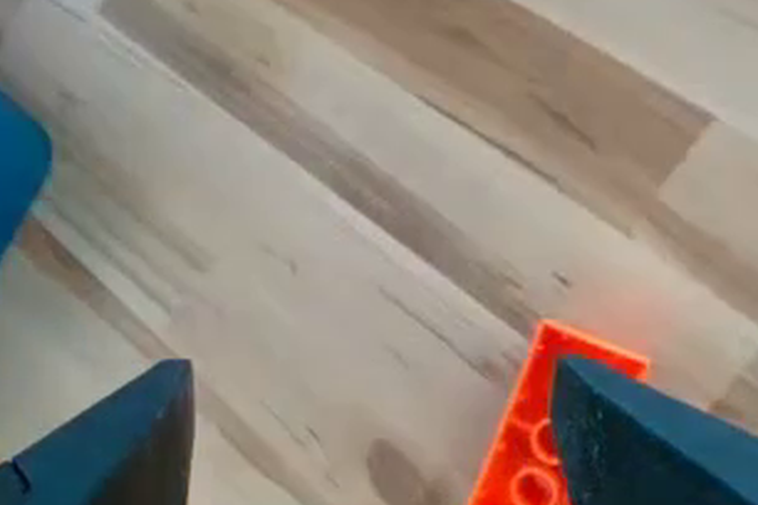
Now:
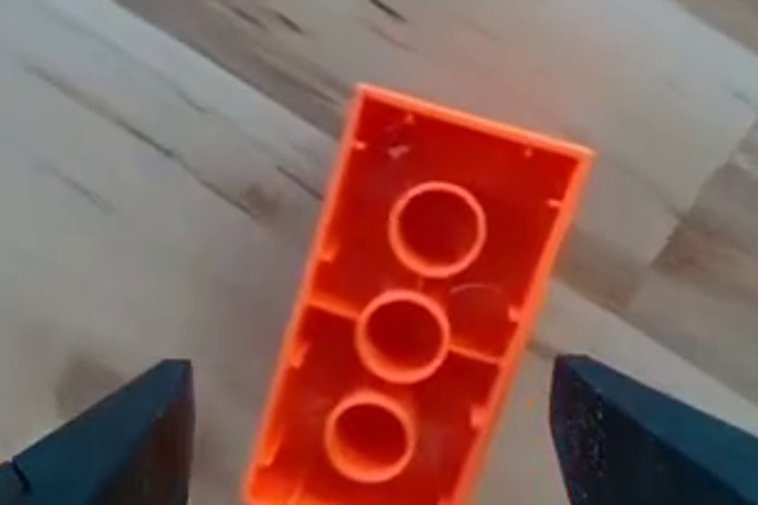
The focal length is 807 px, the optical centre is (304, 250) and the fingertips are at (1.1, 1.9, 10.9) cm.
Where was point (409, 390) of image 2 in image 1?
[556, 469]
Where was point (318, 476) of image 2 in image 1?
out of view
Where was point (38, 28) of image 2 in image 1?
[387, 272]
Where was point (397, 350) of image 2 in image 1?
[550, 448]
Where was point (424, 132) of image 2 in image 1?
[572, 344]
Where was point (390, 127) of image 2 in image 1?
[555, 340]
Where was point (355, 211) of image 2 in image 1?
[536, 378]
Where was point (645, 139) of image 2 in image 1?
[695, 360]
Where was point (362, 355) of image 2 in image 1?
[533, 448]
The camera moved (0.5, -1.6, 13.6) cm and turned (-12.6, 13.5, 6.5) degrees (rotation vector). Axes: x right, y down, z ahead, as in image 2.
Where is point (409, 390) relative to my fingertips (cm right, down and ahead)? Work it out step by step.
Match in image 1: (556, 469)
Lens distortion: small
Without the rotation = (556, 469) rotated by (12.6, -13.5, -6.5) degrees = (365, 263)
Disparity in y = 263 - 390 = -127 px
Pixels from centre = 263 - 250 = 13 px
Depth = (focal length · move down - pixels from centre · move ahead) / disparity = (807 · (-1.6) - 13 · 13.6) / (-127) = (-1291.2 - 176.8) / (-127) = -1468 / (-127) = 11.6 cm
Right of the camera = (x - centre x) · depth / focal length = (409 - 304) · 11.6 / 807 = 1.5 cm
Down from the camera = (y - centre y) · depth / focal length = (390 - 250) · 11.6 / 807 = 2.0 cm
From the fingertips = (right, down, depth) - fingertips = (1.5, 2.0, 11.6) - (1.1, 1.9, 10.9) = (0.4, 0.1, 0.7) cm
Between the fingers? maybe
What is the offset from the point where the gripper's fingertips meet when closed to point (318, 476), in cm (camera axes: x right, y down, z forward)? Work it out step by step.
Match in image 1: out of view, so can't triangulate
Estimated depth ≈ 11.8 cm
Right of the camera = (x - centre x) · depth / focal length = (318 - 304) · 11.8 / 807 = 0.2 cm
Down from the camera = (y - centre y) · depth / focal length = (476 - 250) · 11.8 / 807 = 3.3 cm
From the fingertips = (right, down, depth) - fingertips = (0.2, 3.3, 11.8) - (1.1, 1.9, 10.9) = (-0.9, 1.4, 0.9) cm
Between the fingers? maybe
